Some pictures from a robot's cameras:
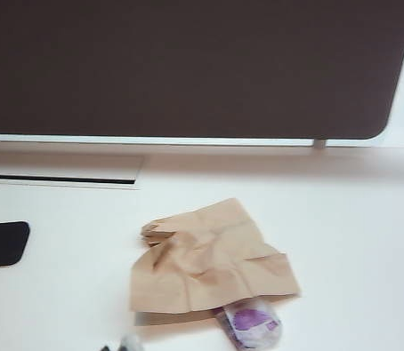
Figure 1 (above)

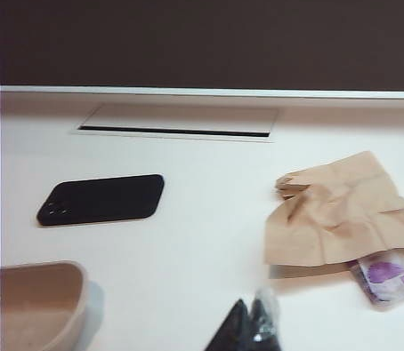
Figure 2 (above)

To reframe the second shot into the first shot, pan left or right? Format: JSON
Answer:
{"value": "right"}
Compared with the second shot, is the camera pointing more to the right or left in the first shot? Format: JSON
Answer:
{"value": "right"}
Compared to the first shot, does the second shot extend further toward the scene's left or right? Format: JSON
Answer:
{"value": "left"}
